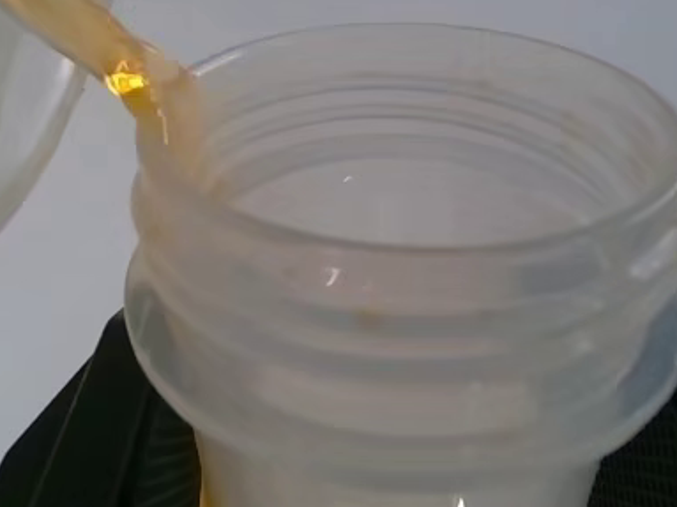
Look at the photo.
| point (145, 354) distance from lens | 7 centimetres |
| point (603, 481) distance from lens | 8 centimetres |
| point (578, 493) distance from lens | 8 centimetres |
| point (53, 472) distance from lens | 6 centimetres |
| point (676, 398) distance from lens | 7 centimetres |
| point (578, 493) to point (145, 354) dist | 5 centimetres |
